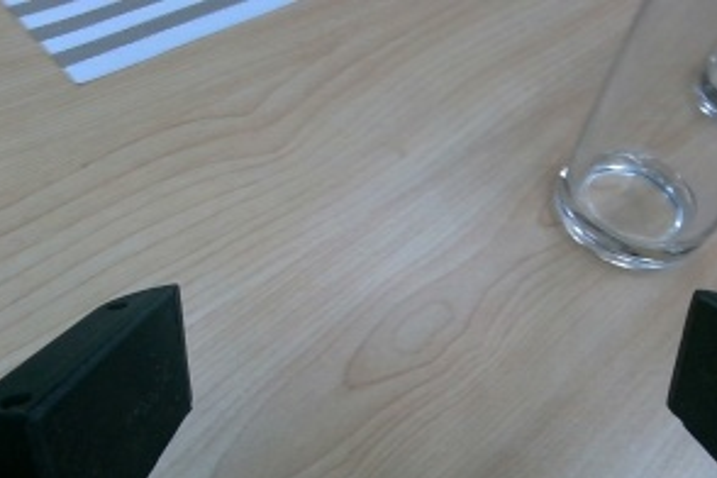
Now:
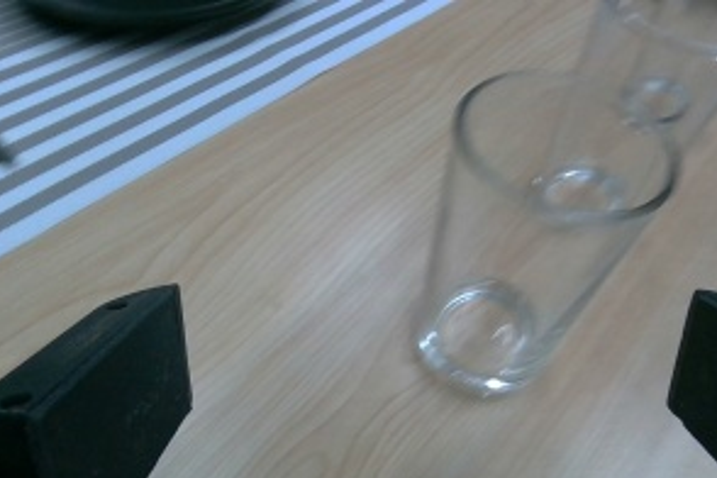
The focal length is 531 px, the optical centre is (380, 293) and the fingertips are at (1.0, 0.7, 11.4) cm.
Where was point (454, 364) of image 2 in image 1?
[597, 234]
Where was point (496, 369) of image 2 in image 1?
[643, 247]
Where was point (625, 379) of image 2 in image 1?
out of view
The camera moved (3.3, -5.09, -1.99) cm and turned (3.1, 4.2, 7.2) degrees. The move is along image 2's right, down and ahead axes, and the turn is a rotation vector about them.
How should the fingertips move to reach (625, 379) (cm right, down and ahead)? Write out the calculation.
Same point in image 1: out of view, so can't triangulate
Depth by eye ≈ 23.0 cm
Right of the camera = (x − centre x) × depth / focal length = (625 − 380) × 23.0 / 531 = 10.6 cm
Down from the camera = (y − centre y) × depth / focal length = (379 − 293) × 23.0 / 531 = 3.7 cm
From the fingertips = (right, down, depth) − fingertips = (10.6, 3.7, 23.0) − (1.0, 0.7, 11.4) = (9.6, 3.0, 11.6) cm
If I closed now, would that point be between the fingertips? no
